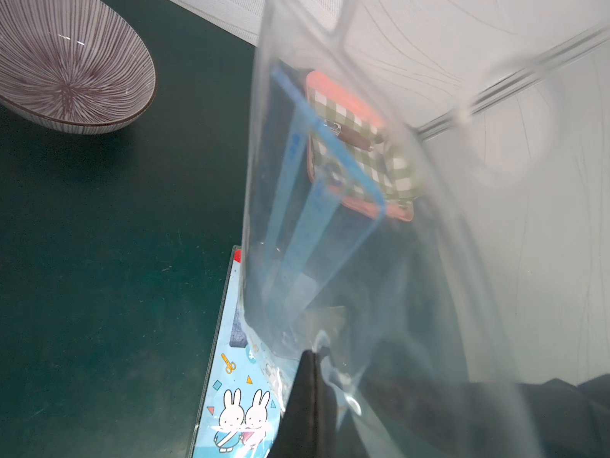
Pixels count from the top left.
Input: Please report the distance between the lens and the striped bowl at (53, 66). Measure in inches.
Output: 8
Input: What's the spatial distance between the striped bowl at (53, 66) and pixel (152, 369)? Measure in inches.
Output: 10
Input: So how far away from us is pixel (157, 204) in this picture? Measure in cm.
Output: 26
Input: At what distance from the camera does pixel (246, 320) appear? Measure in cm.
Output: 29
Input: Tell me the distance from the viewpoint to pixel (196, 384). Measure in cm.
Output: 24
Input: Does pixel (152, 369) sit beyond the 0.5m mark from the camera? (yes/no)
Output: No
